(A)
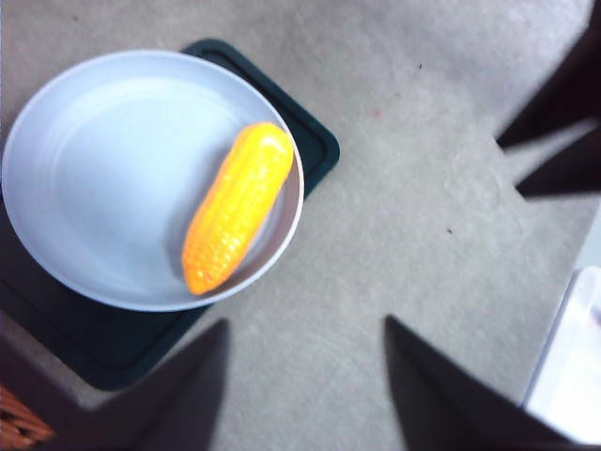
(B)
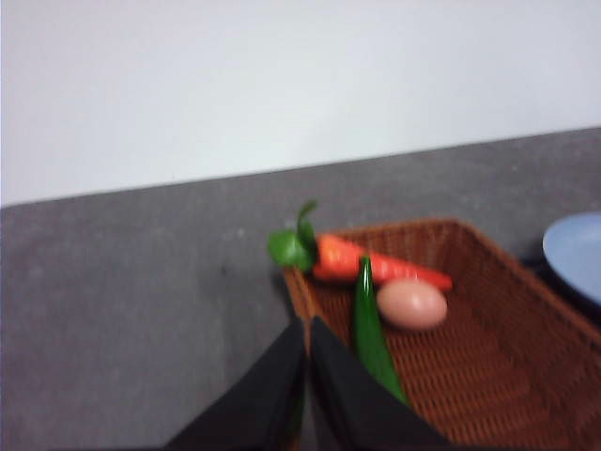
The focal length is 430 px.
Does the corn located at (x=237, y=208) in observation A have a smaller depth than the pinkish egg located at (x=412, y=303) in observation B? yes
